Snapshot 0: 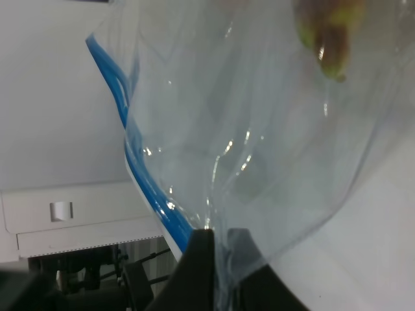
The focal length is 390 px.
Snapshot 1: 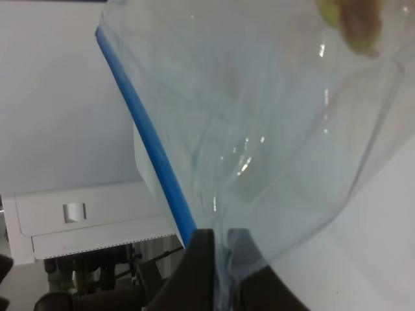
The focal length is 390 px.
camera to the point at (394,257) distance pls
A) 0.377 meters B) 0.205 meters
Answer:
B
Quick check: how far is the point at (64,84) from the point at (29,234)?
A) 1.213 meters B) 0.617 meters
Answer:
B
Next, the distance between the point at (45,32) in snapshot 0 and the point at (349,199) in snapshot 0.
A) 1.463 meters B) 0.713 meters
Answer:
B
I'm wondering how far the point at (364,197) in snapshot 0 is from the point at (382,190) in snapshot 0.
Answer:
0.014 meters
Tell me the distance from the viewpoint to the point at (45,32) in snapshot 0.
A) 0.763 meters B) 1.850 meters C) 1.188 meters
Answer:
A
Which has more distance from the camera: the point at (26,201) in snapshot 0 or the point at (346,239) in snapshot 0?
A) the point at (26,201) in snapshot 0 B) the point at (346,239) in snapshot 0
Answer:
A
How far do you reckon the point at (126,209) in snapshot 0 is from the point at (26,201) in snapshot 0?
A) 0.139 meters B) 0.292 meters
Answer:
B
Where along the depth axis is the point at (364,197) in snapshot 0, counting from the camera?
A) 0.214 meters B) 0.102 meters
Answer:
A
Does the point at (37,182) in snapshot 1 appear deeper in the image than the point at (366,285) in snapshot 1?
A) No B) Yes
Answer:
B
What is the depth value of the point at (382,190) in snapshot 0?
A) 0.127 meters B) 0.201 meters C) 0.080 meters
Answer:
B
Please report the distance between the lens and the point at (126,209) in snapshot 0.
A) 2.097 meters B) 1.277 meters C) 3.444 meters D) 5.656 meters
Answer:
B
